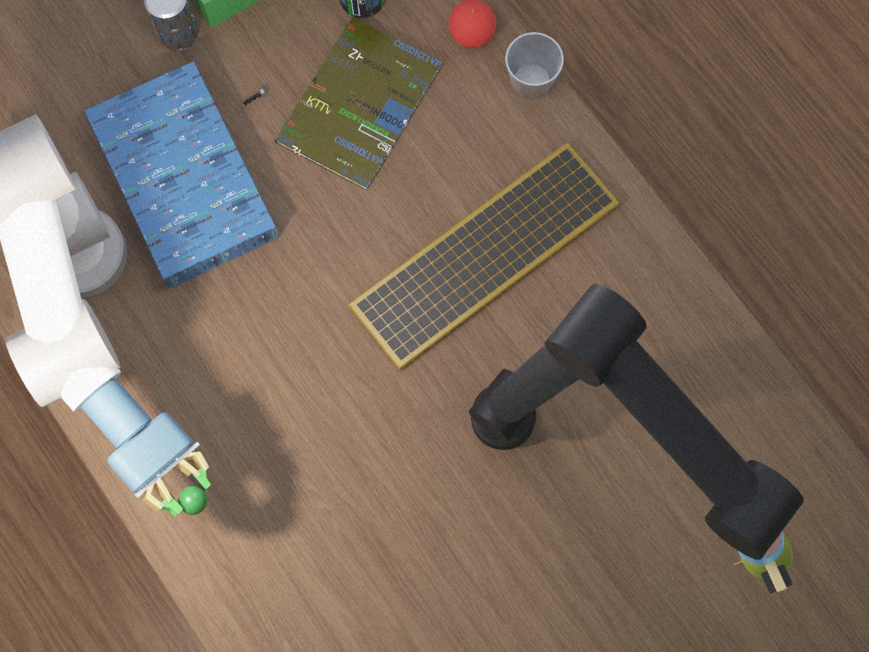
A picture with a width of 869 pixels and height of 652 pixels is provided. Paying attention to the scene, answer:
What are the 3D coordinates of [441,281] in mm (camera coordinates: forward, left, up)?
(2293, -11, 68)

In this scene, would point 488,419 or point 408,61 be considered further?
point 408,61

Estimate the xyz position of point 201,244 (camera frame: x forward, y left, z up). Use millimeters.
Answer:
(2276, 355, 125)

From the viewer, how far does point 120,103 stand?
2339mm

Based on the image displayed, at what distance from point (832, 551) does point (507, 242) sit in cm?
67.0

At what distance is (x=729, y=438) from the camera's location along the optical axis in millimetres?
2241

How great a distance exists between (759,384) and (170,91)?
1020 mm

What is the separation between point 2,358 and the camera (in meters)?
3.102

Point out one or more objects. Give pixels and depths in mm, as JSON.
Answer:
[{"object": "ball", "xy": [193, 500], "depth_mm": 2013}, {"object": "book", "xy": [358, 103], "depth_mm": 2378}]

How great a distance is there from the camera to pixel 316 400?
7.423ft

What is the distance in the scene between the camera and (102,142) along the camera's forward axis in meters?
2.322

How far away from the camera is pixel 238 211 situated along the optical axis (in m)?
2.289

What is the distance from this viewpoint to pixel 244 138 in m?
2.377

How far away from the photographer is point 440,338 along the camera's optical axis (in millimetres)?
2276

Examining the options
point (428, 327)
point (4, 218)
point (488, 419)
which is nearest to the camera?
point (4, 218)

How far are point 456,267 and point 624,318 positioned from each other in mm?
789

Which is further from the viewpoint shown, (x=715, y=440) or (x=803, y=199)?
(x=803, y=199)

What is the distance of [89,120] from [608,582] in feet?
3.501
